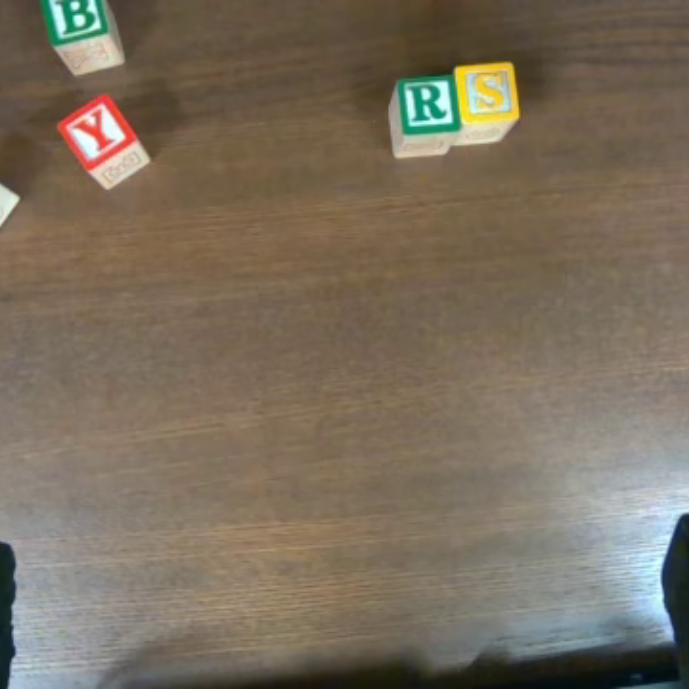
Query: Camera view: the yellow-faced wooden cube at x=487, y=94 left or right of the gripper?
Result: Right.
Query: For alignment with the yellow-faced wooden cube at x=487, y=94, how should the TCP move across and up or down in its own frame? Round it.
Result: Right: 0.08 meters, up: 0.05 meters.
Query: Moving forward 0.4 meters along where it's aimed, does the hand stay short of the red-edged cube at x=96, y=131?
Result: Nope.
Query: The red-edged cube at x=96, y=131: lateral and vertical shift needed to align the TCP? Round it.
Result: Left: 0.11 meters, up: 0.03 meters.
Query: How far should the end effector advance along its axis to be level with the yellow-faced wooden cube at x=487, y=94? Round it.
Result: 0.27 meters.
